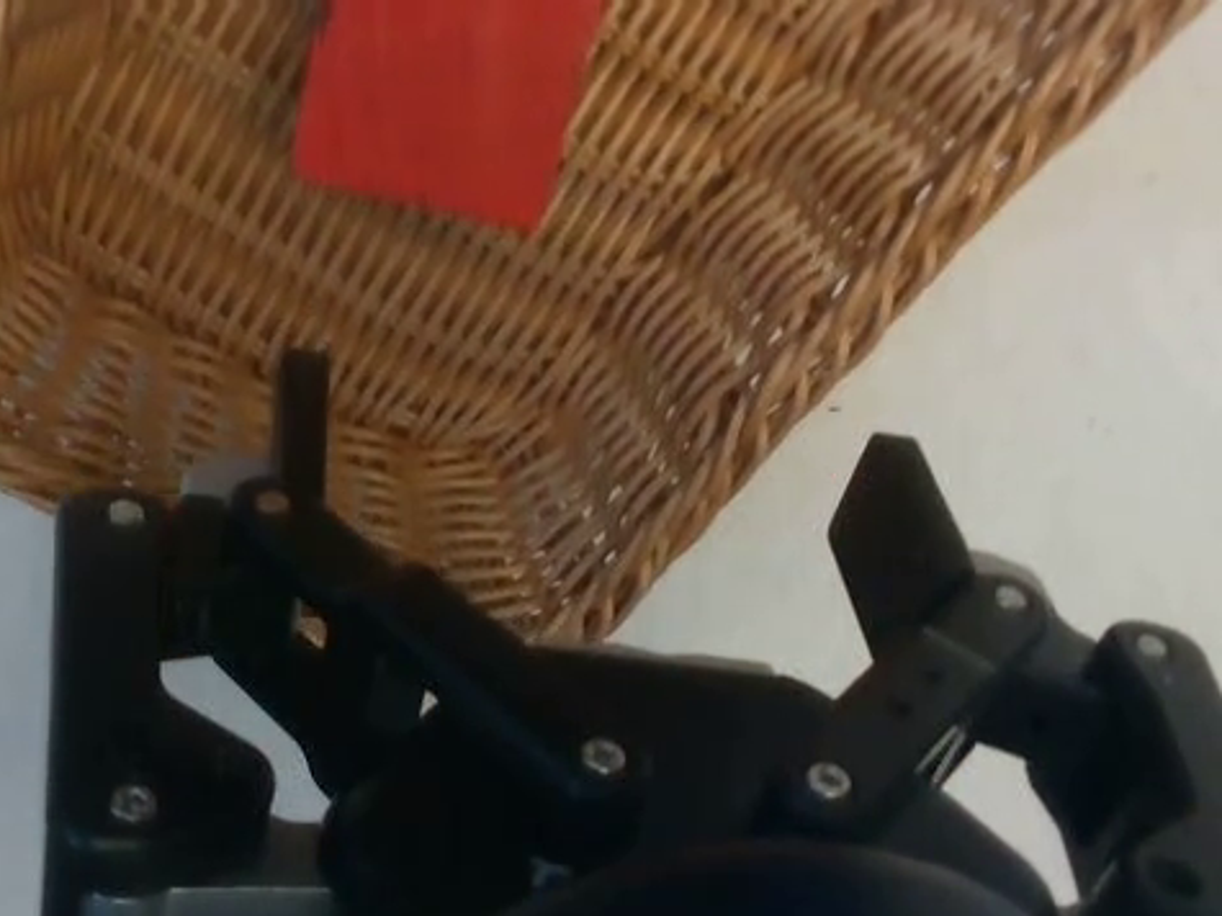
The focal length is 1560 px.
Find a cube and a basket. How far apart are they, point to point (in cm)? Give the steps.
Cube: pixel (446, 101), depth ≈ 28.5 cm
Basket: pixel (37, 307), depth ≈ 35.7 cm
Difference in the image plane ≈ 9.4 cm
Depth difference = 35.7 − 28.5 = 7.2 cm
Total distance = √(difference in the image plane² + depth difference²) = √(9.4² + 7.2²) = 11.8 cm
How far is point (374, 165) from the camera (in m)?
0.292
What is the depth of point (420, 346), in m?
0.374
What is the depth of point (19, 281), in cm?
35.5
